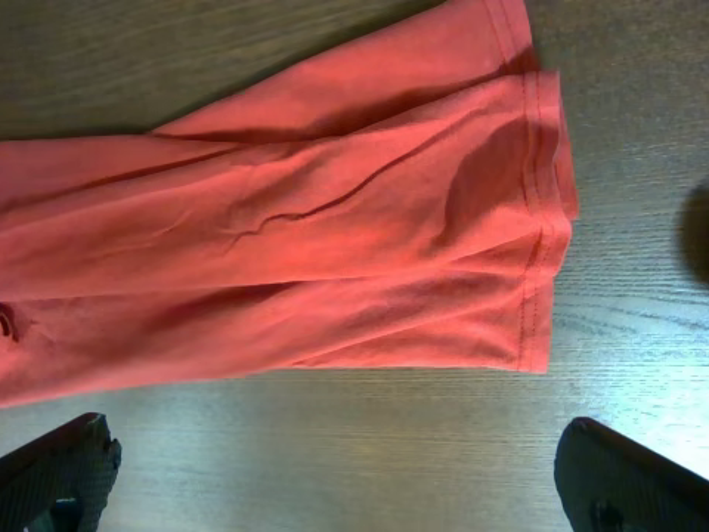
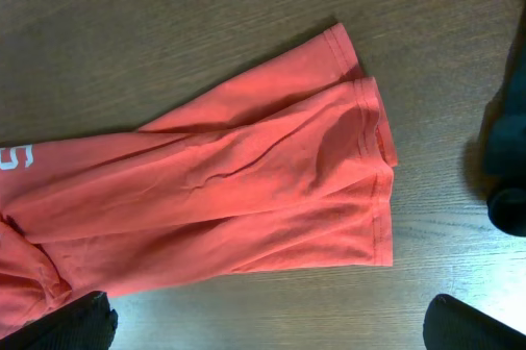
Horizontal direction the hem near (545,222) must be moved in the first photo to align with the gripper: left.
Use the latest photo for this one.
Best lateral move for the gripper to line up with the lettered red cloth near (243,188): left.
